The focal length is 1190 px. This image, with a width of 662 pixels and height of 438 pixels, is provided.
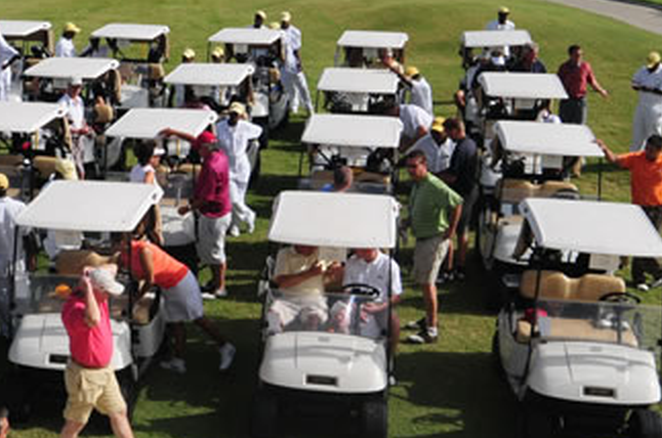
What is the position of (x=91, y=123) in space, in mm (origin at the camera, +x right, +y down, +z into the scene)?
(-3413, -1371, 16807)

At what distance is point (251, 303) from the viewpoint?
499 inches

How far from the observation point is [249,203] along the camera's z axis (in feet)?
53.4

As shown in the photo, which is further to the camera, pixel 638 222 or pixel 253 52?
pixel 253 52

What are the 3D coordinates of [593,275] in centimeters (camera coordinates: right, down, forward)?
(221, 49, 1069)

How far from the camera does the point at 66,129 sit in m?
14.4

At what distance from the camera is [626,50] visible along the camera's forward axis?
91.9 feet

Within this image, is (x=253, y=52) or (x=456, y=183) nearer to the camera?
(x=456, y=183)

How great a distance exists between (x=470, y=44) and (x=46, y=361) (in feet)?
43.1

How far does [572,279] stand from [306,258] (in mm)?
2247

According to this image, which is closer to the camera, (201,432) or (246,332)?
(201,432)

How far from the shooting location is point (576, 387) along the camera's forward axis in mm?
9425

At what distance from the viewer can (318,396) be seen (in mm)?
9380

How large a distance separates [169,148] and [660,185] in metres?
5.47

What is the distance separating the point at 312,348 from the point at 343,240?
0.96m

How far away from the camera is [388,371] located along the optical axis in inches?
380

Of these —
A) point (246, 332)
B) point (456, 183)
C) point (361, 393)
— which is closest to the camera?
point (361, 393)

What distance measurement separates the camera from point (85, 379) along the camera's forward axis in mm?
8502

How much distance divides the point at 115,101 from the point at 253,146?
8.66ft

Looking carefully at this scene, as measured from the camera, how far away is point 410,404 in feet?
34.8

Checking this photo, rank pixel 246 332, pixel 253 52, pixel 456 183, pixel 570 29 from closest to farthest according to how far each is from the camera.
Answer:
pixel 246 332, pixel 456 183, pixel 253 52, pixel 570 29

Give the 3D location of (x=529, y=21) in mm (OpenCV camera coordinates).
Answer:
(4752, -4812, 30440)

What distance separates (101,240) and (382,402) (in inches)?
113
